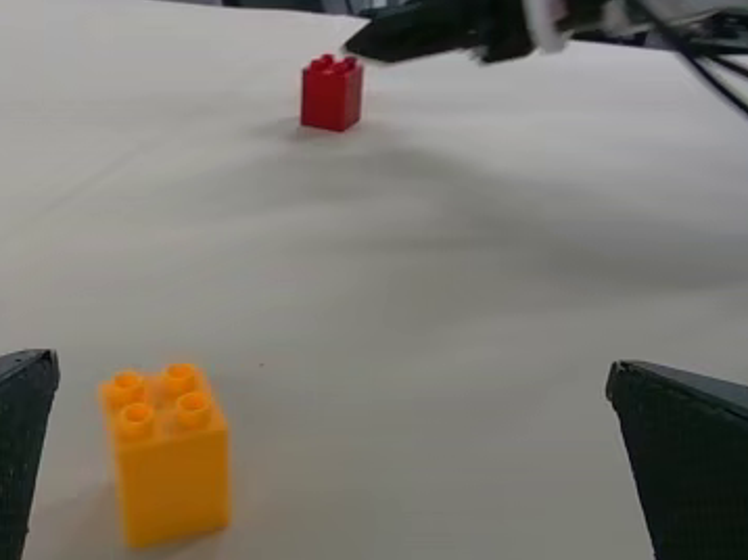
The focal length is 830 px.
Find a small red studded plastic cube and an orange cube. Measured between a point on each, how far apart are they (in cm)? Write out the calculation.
Small red studded plastic cube: at (331, 80), depth ≈ 52.0 cm
Orange cube: at (164, 418), depth ≈ 22.4 cm
Gap across the image ≈ 19.4 cm
Depth gap = 52.0 − 22.4 = 29.6 cm
Total distance = √(gap across the image² + depth gap²) = √(19.4² + 29.6²) = 35.4 cm
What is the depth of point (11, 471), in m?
0.09
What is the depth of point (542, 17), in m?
0.42
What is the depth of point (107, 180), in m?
0.47
